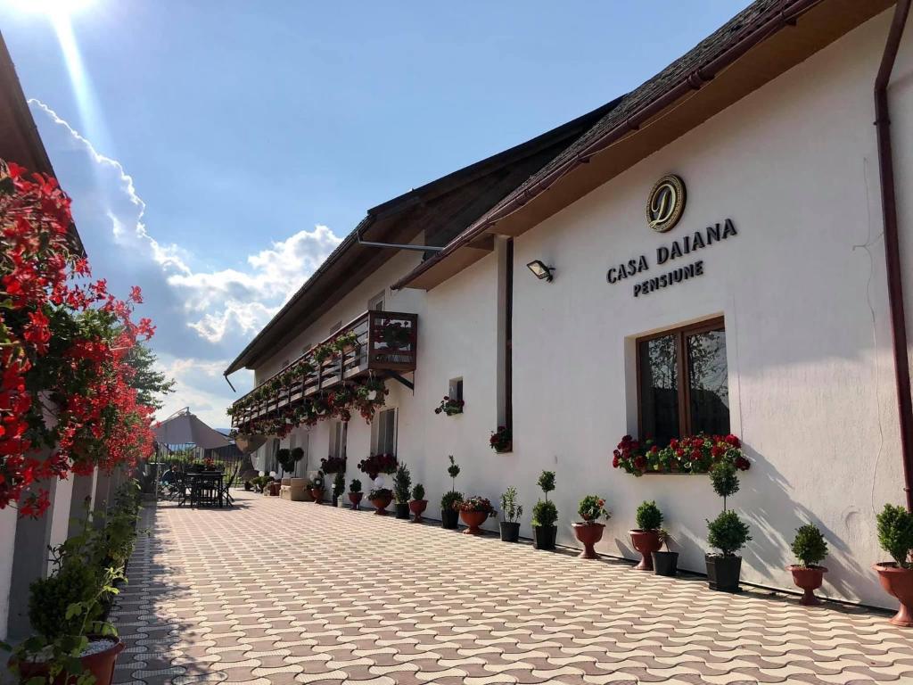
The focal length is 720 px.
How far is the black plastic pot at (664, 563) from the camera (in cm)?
776.4
